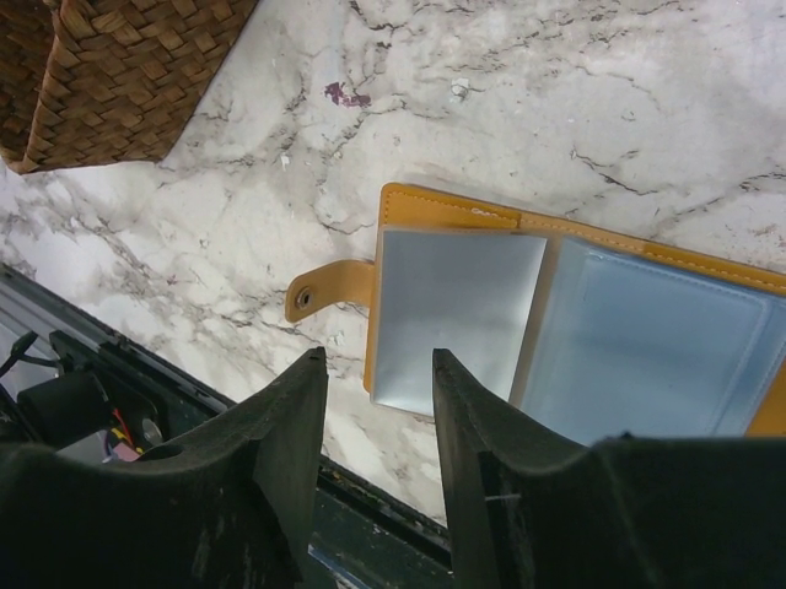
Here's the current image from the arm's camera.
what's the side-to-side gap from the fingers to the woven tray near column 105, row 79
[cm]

Should be 12.2 centimeters left.

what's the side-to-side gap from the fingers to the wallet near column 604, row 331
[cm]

Should be 7.7 centimeters right.

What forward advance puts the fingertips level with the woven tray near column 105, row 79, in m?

0.128 meters in the pointing direction.

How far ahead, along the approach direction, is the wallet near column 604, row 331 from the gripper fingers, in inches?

That'd be 0.6 inches.

